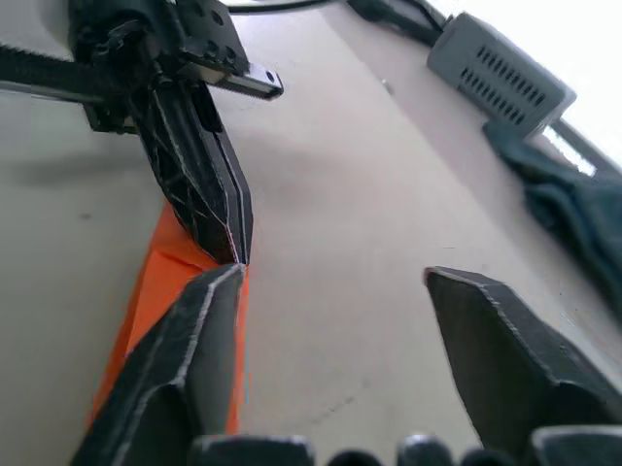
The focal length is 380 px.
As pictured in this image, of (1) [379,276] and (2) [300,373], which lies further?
(1) [379,276]

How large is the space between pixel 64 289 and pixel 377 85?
363 mm

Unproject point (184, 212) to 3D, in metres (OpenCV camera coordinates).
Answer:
(-0.050, -0.007, 0.149)

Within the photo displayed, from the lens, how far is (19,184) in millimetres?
137

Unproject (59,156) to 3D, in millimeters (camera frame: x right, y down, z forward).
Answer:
(-103, -30, 154)

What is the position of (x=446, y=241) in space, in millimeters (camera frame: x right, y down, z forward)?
(96, 8, 271)

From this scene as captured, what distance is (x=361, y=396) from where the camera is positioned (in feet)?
0.485

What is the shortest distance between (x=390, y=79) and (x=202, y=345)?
0.432 m

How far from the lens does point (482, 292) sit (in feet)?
0.251

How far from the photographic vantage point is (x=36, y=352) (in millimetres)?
105

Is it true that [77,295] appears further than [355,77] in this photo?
No

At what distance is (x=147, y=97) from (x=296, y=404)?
0.124 m

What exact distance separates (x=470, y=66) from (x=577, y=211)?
258mm

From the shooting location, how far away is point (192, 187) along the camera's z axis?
0.140 metres

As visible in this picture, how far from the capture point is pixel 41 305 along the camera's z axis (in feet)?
0.372

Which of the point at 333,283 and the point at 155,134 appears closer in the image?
the point at 155,134

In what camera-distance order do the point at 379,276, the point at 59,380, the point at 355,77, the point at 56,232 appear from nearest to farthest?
the point at 59,380 < the point at 56,232 < the point at 379,276 < the point at 355,77

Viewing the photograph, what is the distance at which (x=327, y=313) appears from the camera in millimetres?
167

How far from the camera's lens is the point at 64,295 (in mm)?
119

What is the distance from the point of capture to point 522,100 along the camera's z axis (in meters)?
0.485

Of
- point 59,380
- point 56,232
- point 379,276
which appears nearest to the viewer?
point 59,380

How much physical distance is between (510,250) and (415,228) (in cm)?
10.3

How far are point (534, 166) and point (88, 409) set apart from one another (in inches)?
18.13
